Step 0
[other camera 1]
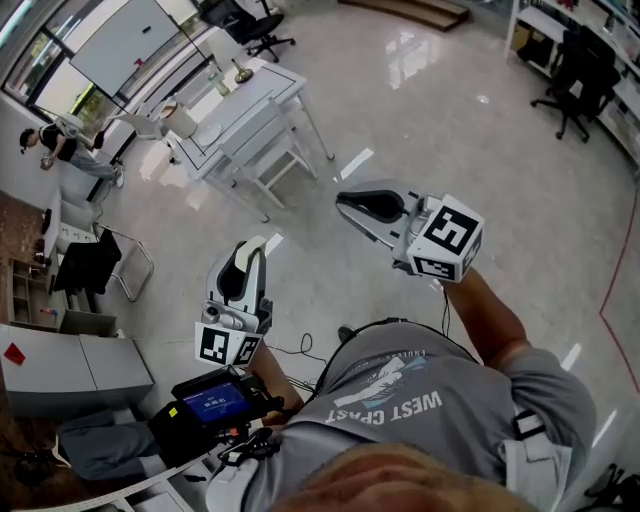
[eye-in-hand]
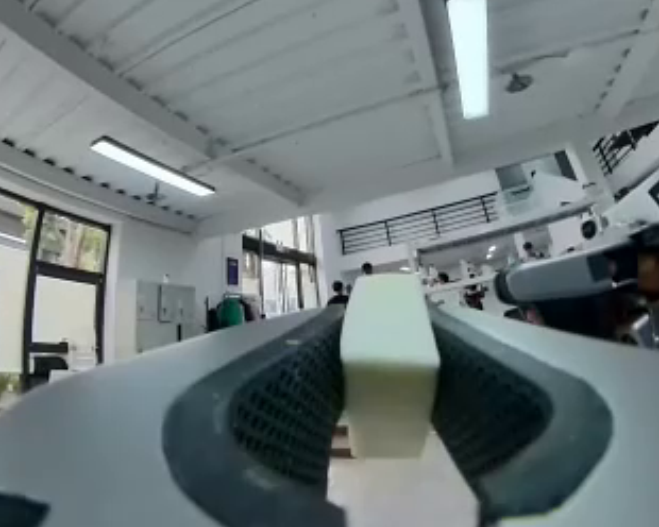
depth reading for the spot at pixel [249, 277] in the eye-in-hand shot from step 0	19.5 ft.
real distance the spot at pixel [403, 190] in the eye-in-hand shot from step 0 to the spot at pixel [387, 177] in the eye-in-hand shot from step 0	0.8 ft.
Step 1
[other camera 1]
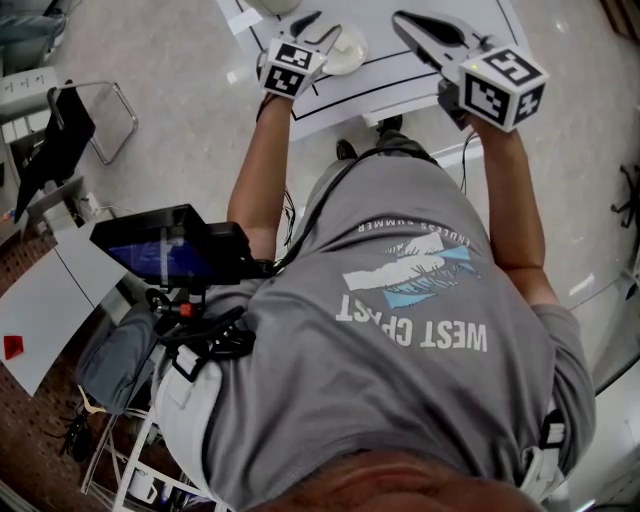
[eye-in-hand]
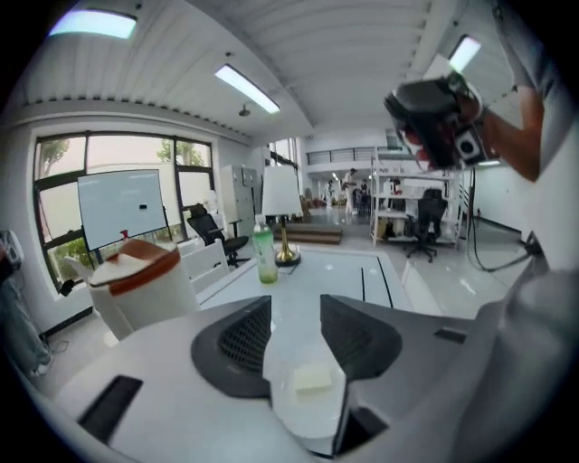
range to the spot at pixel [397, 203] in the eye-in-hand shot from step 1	9.2 ft.
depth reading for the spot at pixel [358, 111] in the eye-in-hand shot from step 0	8.0 ft.
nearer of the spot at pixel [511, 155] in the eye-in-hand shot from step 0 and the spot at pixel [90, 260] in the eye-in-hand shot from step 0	The spot at pixel [511, 155] in the eye-in-hand shot from step 0.
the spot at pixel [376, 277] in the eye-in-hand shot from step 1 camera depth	1.3 ft.
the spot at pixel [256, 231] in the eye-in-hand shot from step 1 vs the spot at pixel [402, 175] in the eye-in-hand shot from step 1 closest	The spot at pixel [256, 231] in the eye-in-hand shot from step 1.
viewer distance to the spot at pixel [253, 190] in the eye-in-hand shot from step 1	11.3 ft.
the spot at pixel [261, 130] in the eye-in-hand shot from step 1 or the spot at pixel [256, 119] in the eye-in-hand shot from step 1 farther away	The spot at pixel [261, 130] in the eye-in-hand shot from step 1.
